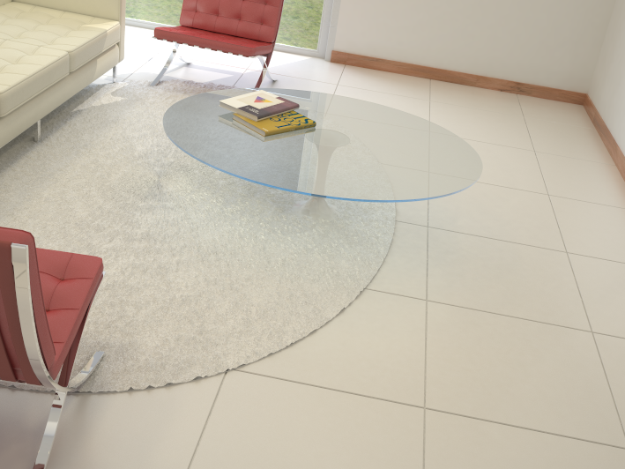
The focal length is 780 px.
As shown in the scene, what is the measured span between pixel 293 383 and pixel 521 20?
427cm

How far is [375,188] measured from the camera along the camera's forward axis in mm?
3287

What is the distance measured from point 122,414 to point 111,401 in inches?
2.9

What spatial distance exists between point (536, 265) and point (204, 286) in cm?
161

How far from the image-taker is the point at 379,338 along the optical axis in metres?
3.04

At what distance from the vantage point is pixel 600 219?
4.31 m

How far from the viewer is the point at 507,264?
371cm

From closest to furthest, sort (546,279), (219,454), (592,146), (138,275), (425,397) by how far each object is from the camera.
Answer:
(219,454) → (425,397) → (138,275) → (546,279) → (592,146)

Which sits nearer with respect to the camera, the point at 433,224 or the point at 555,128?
the point at 433,224

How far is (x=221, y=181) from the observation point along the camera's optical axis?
4.07m

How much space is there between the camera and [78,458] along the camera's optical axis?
2303 mm

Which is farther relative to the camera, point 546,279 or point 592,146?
point 592,146

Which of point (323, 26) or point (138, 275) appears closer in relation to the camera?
point (138, 275)

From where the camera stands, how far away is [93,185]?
3.83m

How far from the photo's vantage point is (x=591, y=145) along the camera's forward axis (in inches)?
212

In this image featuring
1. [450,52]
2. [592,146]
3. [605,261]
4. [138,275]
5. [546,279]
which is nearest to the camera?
[138,275]

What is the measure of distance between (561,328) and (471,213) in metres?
1.02

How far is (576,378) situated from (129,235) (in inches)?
76.6

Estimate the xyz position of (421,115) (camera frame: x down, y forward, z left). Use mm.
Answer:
(-833, 5454, -767)

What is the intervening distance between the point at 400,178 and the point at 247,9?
8.14 ft

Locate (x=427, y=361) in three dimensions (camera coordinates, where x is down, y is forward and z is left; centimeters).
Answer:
(47, 295, -43)

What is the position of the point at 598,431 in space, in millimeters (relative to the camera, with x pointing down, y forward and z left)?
(681, 2733, -992)

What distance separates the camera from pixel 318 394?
2701 mm
